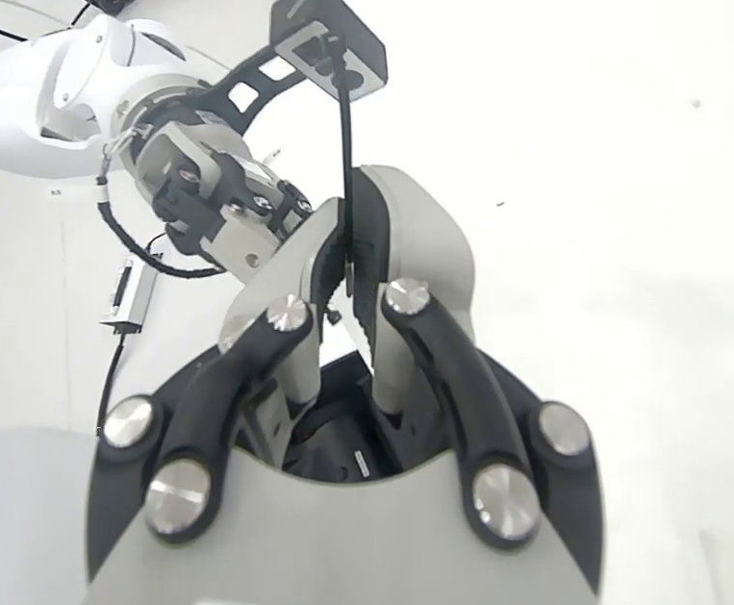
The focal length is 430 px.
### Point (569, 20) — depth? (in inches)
18in.

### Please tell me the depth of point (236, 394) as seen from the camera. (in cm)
8cm.

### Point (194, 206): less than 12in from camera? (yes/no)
Yes.

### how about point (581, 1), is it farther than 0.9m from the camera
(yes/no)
No.

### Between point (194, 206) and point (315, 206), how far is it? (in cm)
37cm.

